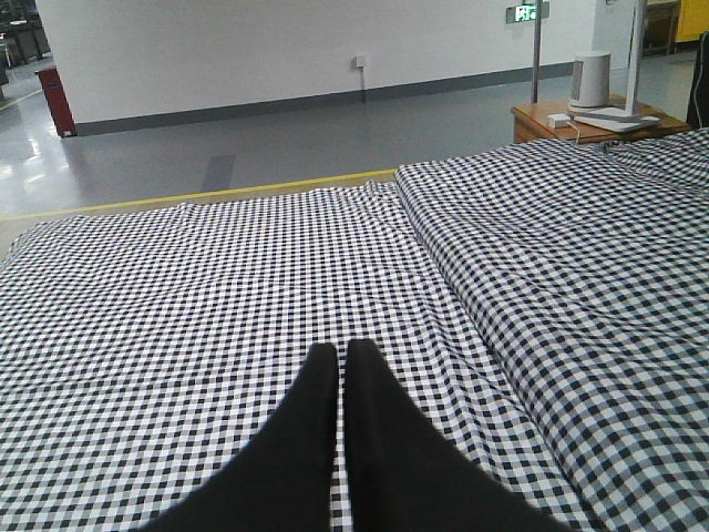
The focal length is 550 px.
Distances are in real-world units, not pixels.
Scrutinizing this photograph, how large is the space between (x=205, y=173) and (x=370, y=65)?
1954 mm

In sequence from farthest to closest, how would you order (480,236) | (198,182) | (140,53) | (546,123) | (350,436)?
(140,53) → (198,182) → (546,123) → (480,236) → (350,436)

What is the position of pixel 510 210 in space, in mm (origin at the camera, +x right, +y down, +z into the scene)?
(339, -64, 1106)

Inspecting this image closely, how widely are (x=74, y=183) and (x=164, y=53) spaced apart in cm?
148.1

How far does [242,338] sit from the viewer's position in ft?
3.03

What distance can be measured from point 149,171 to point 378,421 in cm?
378.5

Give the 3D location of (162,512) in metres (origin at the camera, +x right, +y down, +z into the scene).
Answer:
(-0.201, 0.306, 0.627)

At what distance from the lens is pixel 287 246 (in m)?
1.22

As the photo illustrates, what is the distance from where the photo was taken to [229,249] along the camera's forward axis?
48.60 inches

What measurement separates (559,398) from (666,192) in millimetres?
601

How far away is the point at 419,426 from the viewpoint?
0.09 m

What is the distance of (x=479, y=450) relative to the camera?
2.122 feet

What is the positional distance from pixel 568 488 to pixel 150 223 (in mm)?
1171

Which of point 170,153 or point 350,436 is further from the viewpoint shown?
point 170,153

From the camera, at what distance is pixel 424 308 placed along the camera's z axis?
937 millimetres

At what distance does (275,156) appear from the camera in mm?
3611

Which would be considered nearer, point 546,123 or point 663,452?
point 663,452

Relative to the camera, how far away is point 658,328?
70.5 cm

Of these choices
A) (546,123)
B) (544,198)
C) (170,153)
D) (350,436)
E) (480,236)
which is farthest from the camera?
(170,153)

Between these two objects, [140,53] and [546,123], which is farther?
[140,53]

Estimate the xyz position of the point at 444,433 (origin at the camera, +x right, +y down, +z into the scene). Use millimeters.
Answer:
(129, 238, 685)

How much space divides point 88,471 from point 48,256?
764mm

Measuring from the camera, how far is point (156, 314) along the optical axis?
40.17 inches
